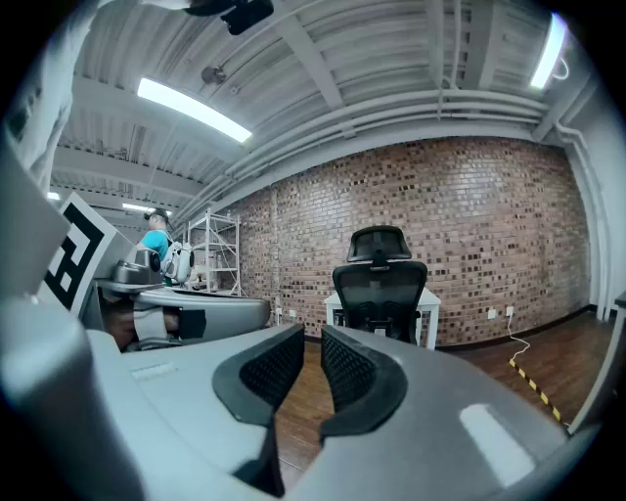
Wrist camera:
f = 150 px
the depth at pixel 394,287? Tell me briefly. Looking through the camera, pixel 394,287 is about 0.71 m away.
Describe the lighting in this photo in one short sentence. The room is lit by bright white ceiling tube lights, while the corners of the image are dark.
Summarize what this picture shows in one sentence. A wide fisheye view past a gripper's two black textured jaws shows a room with a brick wall, a black office chair at a white table, a white shelving rack, and a person in a blue top on the left.
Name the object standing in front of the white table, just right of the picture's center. A black office chair
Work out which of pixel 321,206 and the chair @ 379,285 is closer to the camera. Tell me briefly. Out of pixel 321,206 and the chair @ 379,285, closest to the camera is the chair @ 379,285.
